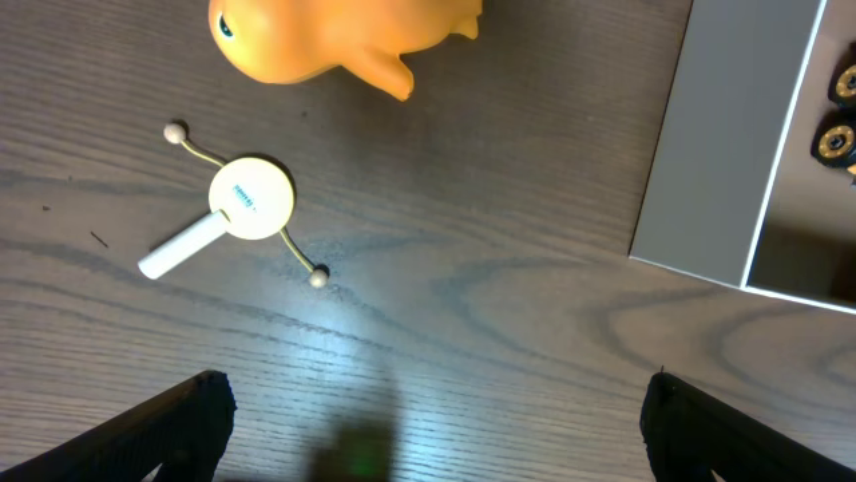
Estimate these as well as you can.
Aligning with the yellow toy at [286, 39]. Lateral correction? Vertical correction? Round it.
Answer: 0.07 m to the left / 0.07 m up
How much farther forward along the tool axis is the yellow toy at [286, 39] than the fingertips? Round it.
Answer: about 0.16 m
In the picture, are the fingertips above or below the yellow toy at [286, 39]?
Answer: below
